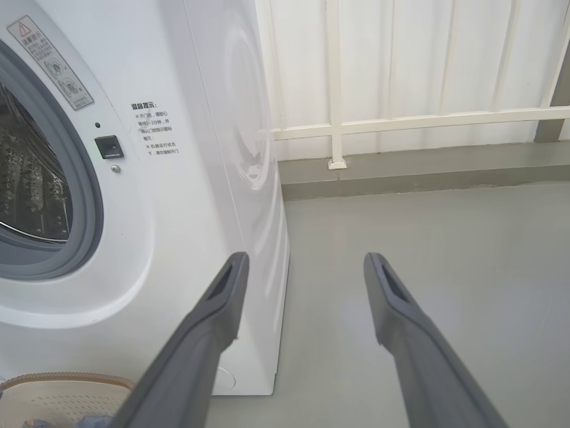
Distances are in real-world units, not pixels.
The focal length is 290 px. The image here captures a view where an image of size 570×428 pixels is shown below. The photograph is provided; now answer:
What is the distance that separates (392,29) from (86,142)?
3.092 ft

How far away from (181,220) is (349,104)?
884mm

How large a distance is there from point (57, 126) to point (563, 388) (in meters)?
0.767

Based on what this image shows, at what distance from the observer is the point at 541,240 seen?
2.396ft

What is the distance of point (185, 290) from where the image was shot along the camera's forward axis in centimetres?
35.3

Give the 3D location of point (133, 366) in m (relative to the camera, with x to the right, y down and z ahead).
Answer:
(-0.233, 0.235, 0.453)

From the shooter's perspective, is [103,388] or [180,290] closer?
[180,290]

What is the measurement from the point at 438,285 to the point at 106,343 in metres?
0.653

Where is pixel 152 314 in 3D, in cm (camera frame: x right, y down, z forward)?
(-17.0, 12.9, 38.2)

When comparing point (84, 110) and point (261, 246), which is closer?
point (84, 110)

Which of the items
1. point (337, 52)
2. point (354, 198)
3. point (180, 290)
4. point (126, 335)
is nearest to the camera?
point (180, 290)

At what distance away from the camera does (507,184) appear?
980 millimetres

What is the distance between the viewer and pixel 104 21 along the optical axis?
213 mm

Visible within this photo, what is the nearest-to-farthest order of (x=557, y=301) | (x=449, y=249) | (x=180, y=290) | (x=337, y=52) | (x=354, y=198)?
1. (x=180, y=290)
2. (x=557, y=301)
3. (x=449, y=249)
4. (x=337, y=52)
5. (x=354, y=198)

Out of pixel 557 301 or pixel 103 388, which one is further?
pixel 557 301

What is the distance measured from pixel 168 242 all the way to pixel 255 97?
295 mm

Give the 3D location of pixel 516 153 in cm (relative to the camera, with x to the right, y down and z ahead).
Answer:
(85.7, -22.3, 103.3)

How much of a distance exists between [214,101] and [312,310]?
0.493 m

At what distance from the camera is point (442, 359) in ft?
0.205

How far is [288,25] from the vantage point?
0.894 metres

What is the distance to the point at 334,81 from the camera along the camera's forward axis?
928 millimetres

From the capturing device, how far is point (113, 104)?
245 mm

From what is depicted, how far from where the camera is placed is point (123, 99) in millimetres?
241
